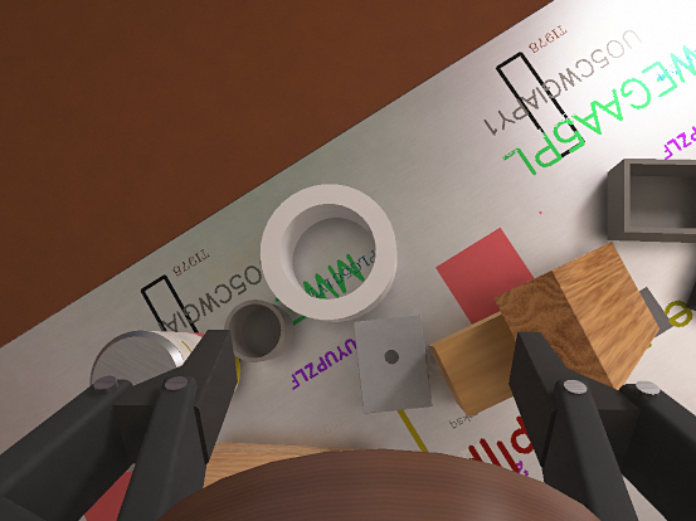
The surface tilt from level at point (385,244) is 0°.
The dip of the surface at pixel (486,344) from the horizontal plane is 0°.
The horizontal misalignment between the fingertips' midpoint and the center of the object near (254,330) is 11 centimeters.
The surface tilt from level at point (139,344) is 1°.
